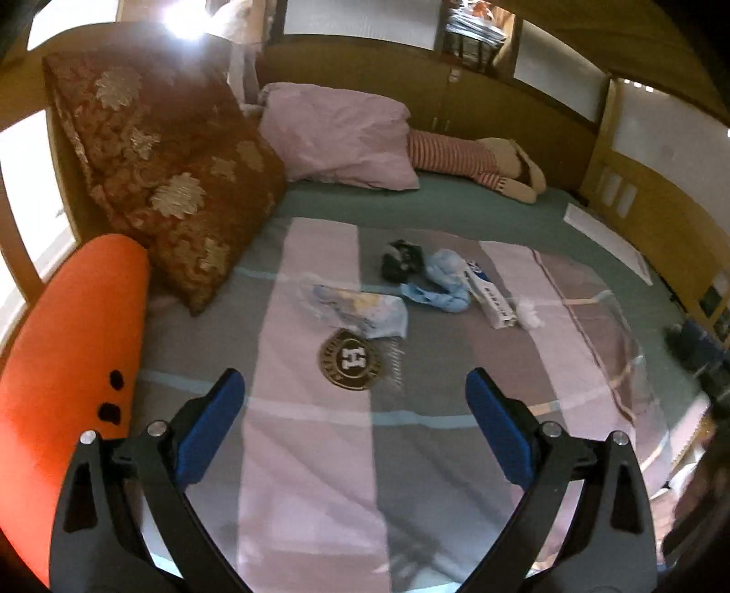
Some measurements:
**Question:** If a crop box centered on the striped stuffed toy were slid until it was centered on the round dark badge, would it slide right or left?
**Answer:** left

**Question:** If the robot was trying to centre the striped stuffed toy, did its aim overshoot to the right?
**Answer:** no

**Question:** If the striped stuffed toy were moved to exactly where the round dark badge is, would it look bigger in the photo?
**Answer:** yes

**Question:** Would a camera move just long enough to touch the round dark badge be too short to touch the striped stuffed toy?
**Answer:** yes

